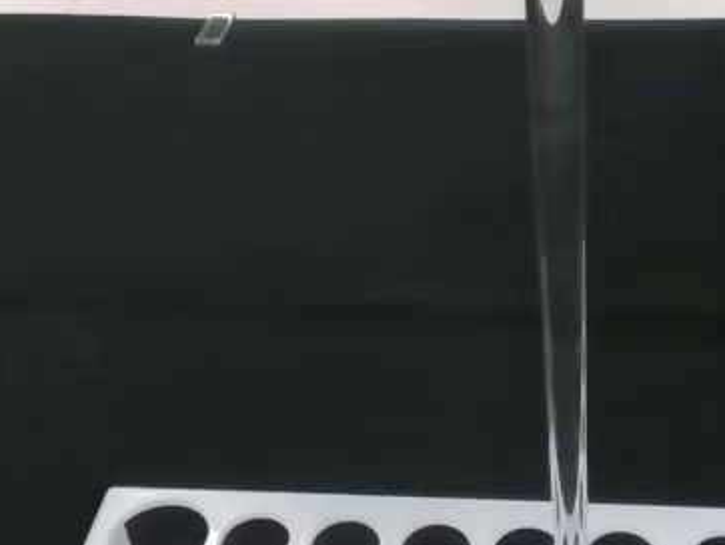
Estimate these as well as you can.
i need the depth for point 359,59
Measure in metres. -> 0.863 metres.
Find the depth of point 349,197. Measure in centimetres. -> 71.9 centimetres.
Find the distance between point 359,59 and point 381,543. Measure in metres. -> 0.535 metres.
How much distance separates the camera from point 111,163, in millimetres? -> 770 millimetres.
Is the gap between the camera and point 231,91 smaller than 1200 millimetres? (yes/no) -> Yes.
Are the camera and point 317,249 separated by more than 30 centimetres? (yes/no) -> Yes.
